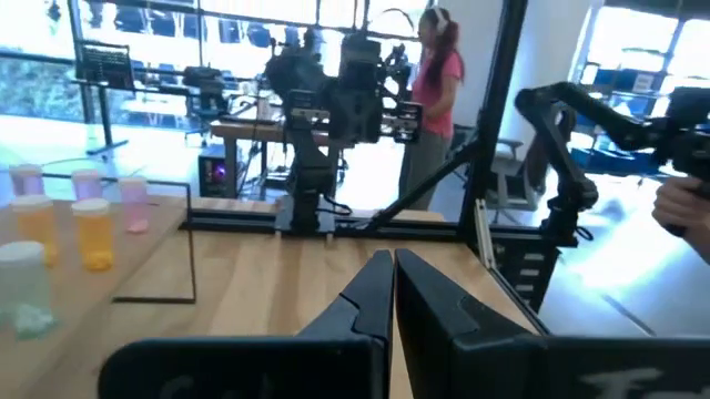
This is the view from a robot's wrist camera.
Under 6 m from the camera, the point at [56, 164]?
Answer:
Yes.
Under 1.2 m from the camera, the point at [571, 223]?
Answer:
Yes.
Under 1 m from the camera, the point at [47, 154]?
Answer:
No.
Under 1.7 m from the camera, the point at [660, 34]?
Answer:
No.
